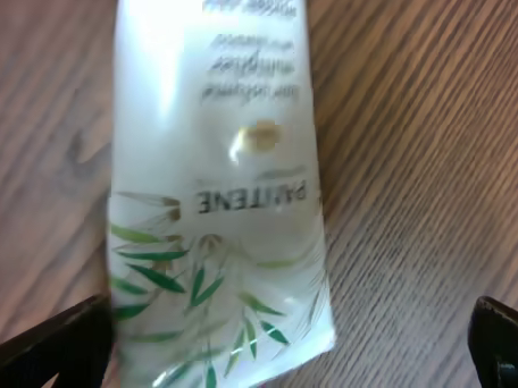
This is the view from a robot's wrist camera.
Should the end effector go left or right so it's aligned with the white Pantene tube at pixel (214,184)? left
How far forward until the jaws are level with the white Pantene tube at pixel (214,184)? 0.7 inches
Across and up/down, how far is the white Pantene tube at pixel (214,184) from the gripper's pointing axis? left: 0.8 inches; up: 1.2 inches
